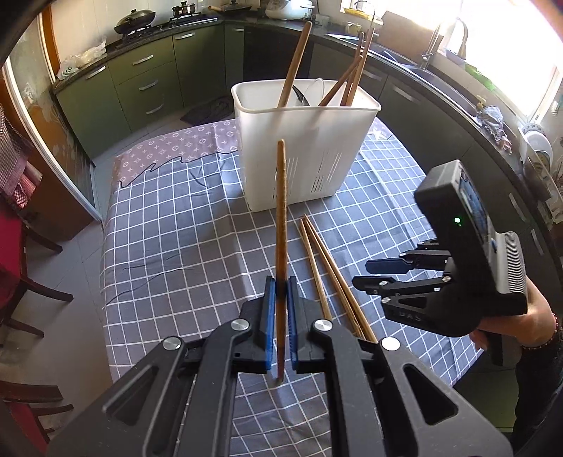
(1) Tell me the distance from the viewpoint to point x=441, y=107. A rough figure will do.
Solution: Approx. 20 inches
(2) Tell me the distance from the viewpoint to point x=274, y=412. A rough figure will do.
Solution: Approx. 7 inches
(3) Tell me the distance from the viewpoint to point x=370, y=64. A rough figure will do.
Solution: Approx. 24 inches
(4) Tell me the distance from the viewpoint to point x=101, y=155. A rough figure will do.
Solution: Approx. 47 inches
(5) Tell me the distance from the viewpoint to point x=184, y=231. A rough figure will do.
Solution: Approx. 11 inches
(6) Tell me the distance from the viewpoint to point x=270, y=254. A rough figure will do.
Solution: Approx. 10 inches
